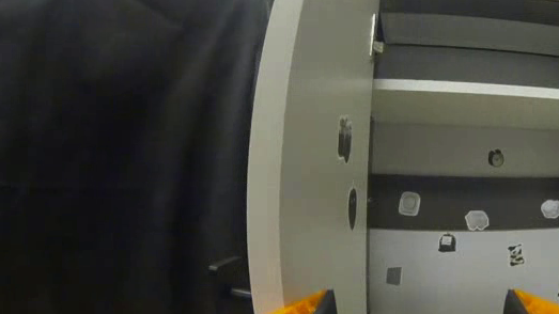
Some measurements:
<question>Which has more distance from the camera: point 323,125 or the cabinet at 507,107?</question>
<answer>The cabinet at 507,107 is deeper.</answer>
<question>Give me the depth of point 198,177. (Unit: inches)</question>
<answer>About 30.9 inches from the camera.</answer>
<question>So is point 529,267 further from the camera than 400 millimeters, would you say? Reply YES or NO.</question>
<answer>YES.</answer>
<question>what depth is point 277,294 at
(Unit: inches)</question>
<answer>I'd estimate 5.0 inches.</answer>
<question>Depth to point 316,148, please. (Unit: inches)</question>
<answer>It's roughly 6.9 inches from the lens.</answer>
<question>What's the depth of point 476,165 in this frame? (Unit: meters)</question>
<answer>Depth: 0.550 meters.</answer>
